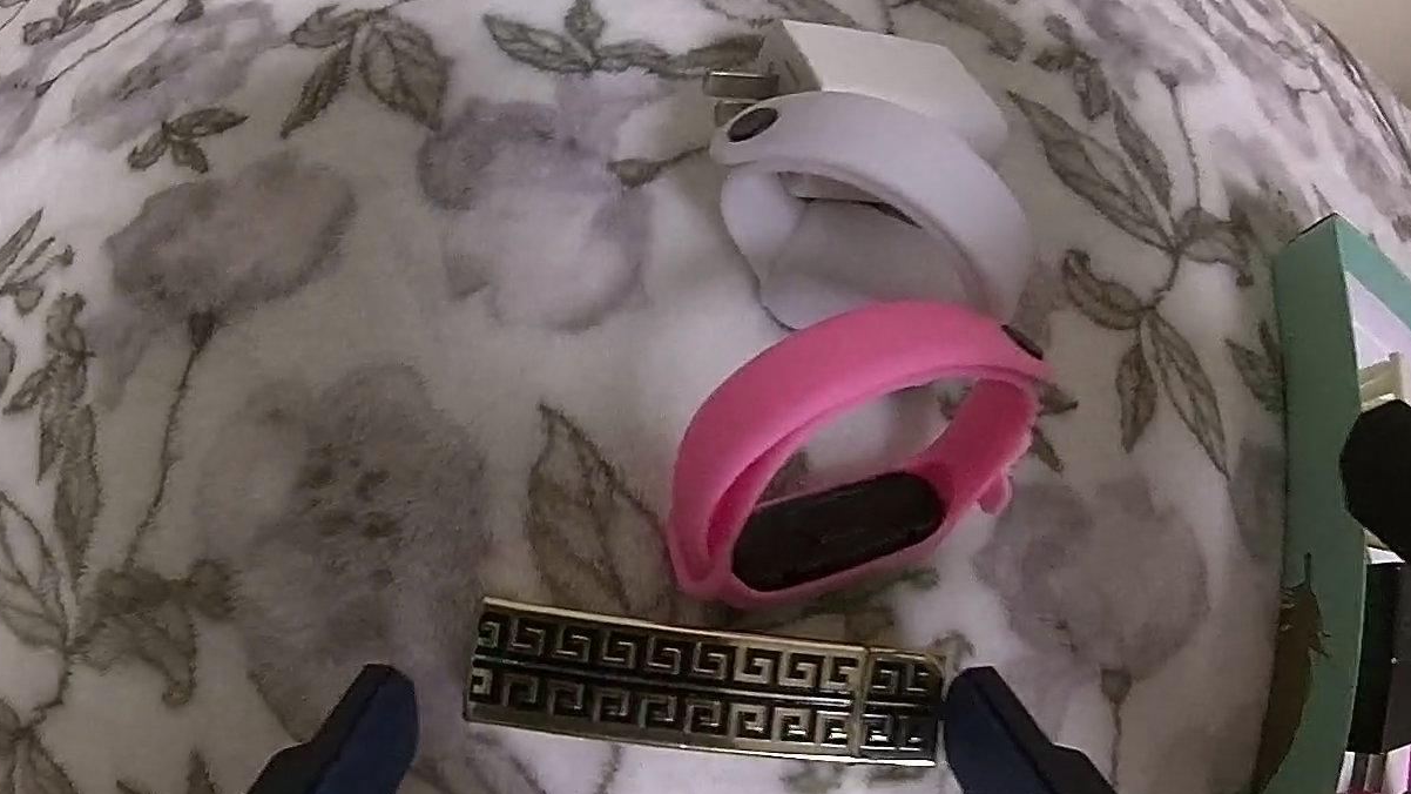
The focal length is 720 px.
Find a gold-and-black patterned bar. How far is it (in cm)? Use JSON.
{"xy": [549, 670], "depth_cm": 10.9}
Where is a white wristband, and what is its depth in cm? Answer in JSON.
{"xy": [817, 161], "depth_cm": 10.3}
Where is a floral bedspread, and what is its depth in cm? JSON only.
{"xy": [243, 267], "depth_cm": 13.2}
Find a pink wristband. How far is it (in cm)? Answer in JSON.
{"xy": [771, 549], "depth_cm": 11.7}
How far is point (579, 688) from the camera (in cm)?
10.8
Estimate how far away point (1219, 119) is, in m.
0.175
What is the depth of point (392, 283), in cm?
13.5
